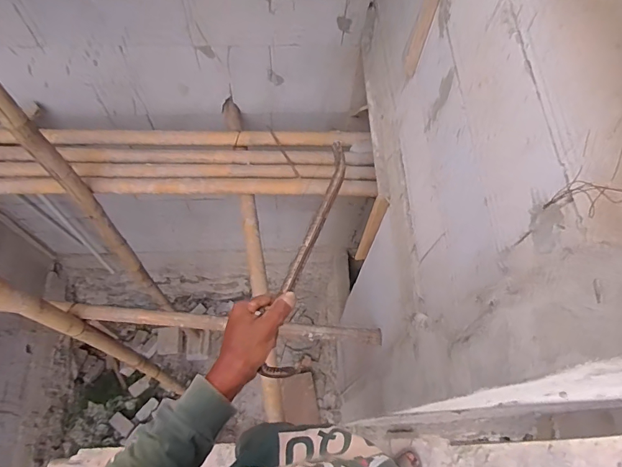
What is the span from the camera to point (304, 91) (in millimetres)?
2039

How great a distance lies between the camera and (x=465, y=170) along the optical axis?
2.860 feet

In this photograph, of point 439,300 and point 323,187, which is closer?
point 439,300

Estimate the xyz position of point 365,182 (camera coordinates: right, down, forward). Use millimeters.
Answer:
(250, -234, 1983)

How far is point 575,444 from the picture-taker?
1.414 m

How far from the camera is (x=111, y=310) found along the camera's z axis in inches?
65.69

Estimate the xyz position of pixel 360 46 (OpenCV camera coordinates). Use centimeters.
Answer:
(20.1, -75.3, 176.0)

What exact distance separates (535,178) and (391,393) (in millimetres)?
999

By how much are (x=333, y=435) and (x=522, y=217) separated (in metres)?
0.424

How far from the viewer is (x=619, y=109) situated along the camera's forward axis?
469mm

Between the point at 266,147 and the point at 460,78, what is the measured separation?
1.231 m

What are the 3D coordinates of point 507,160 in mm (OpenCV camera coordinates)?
(322, -120, 707)

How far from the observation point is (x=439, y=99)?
1018mm

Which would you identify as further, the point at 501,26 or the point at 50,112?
the point at 50,112

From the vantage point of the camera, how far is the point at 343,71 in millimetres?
1931

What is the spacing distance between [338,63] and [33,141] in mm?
1227

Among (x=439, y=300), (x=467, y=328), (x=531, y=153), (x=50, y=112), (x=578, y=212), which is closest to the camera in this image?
(x=578, y=212)

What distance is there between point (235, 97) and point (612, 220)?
1.860 m

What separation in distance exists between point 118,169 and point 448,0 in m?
1.442

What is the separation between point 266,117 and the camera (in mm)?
2185

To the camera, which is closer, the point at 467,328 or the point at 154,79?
the point at 467,328

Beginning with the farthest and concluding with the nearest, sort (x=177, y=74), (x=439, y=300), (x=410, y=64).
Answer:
(x=177, y=74), (x=410, y=64), (x=439, y=300)

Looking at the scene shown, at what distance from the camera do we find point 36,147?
4.574ft
